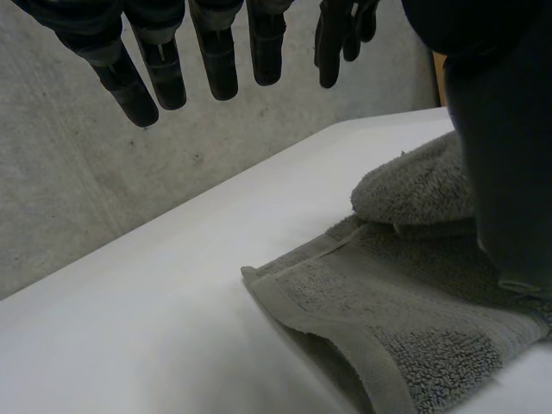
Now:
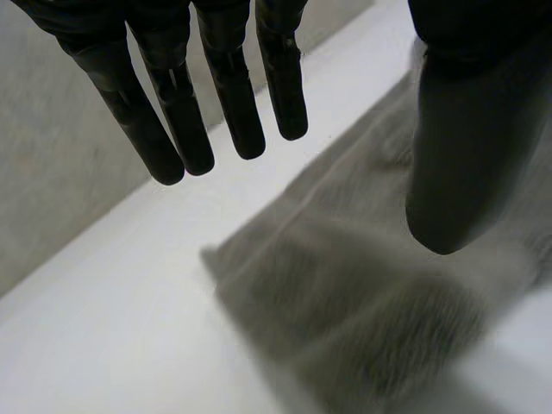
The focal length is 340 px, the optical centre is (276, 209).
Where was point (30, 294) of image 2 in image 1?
out of view
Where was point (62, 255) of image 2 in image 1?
out of view
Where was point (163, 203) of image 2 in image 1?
[23, 330]
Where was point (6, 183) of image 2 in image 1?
out of view
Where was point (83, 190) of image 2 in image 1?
out of view
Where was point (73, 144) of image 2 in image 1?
out of view
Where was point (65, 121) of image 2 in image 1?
out of view
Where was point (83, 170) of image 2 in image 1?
out of view
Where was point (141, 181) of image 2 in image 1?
[15, 288]
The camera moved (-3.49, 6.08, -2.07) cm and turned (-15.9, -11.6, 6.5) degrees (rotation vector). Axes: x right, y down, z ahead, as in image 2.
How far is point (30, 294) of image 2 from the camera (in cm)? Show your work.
Match in image 1: out of view, so can't triangulate
Depth ≈ 53.6 cm
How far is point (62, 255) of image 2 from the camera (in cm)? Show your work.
Match in image 1: out of view, so can't triangulate
Depth ≈ 60.3 cm
